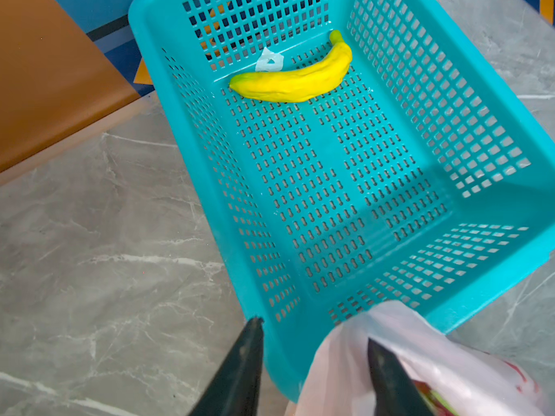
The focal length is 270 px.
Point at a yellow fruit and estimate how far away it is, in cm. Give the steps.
Position in the image: (298, 86)
Edges: (250, 98), (351, 51)
Span in the image = sqrt((351 - 250)**2 + (98 - 51)**2) = 111 px
Real span ~ 13.3 cm
Distance = focal length * real span / span in the image = 270 * 13.3 / 111 = 32.4 cm
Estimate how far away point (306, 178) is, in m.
0.311
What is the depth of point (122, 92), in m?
0.350
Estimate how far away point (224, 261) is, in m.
0.184
